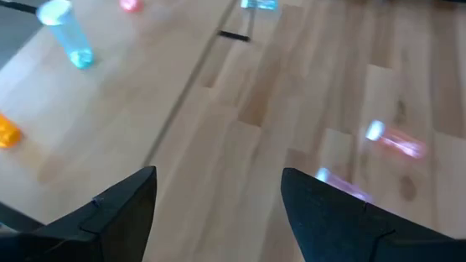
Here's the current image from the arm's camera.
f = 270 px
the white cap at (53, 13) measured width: 3.0 cm
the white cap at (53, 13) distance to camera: 22.7 cm
